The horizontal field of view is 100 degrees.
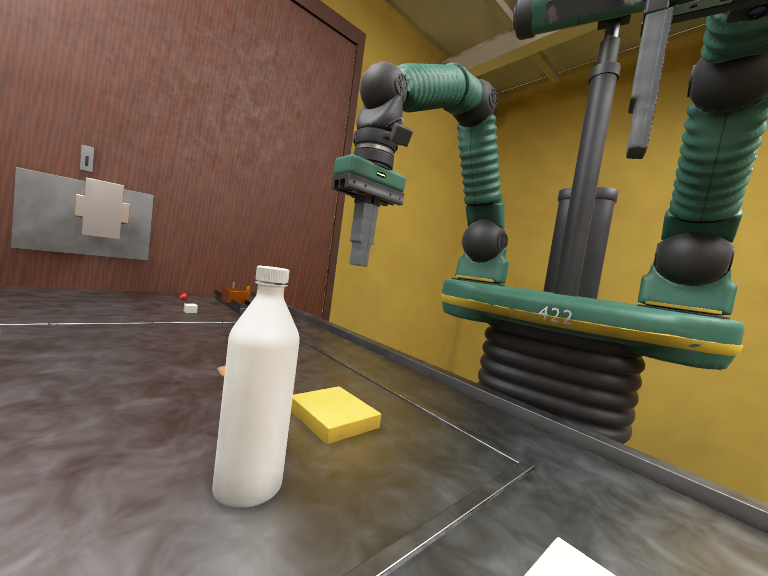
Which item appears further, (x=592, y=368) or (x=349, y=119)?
(x=349, y=119)

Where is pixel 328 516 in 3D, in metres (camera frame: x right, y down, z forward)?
(-0.056, 0.231, 0.327)

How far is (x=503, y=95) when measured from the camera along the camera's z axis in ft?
10.64

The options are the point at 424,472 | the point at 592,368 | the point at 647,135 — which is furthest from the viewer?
the point at 592,368

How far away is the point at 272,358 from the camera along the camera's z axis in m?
0.31

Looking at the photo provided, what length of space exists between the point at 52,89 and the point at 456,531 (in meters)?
1.90

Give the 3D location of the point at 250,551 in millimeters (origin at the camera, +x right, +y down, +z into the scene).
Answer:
(-114, 226, 278)

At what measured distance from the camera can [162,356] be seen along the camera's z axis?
0.69 meters

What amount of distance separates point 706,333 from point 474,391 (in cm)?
40.6

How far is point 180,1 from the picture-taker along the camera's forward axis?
144.3 centimetres

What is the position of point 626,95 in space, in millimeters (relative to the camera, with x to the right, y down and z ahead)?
(1851, -1469, 2472)

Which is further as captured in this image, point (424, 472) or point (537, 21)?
point (537, 21)

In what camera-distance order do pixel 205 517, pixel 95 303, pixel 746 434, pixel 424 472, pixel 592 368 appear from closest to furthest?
pixel 205 517
pixel 424 472
pixel 592 368
pixel 95 303
pixel 746 434

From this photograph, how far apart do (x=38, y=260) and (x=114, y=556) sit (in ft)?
5.12

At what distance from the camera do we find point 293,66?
1804mm

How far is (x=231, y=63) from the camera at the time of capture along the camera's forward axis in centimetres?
160.6

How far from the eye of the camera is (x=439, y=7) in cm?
233.3

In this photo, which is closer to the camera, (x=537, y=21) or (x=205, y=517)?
(x=205, y=517)

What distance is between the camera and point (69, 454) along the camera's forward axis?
36.3 centimetres

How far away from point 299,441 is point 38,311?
96.3 centimetres

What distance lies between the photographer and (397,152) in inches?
102.83

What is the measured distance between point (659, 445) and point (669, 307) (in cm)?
232.6

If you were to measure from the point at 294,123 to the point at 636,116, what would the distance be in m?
1.94
